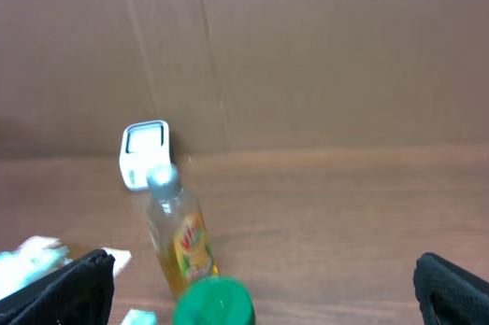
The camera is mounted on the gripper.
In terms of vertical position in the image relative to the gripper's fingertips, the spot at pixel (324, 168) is further up.
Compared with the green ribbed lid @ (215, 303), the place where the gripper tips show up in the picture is higher.
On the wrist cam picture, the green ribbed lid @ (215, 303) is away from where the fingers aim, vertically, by 146 millimetres down.
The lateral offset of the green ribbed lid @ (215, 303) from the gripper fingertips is 47 millimetres left.
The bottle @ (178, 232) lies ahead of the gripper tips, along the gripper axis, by 172 millimetres.
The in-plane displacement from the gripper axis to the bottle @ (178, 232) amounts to 94 millimetres left and 125 millimetres down.
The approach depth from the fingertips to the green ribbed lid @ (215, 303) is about 107 millimetres.
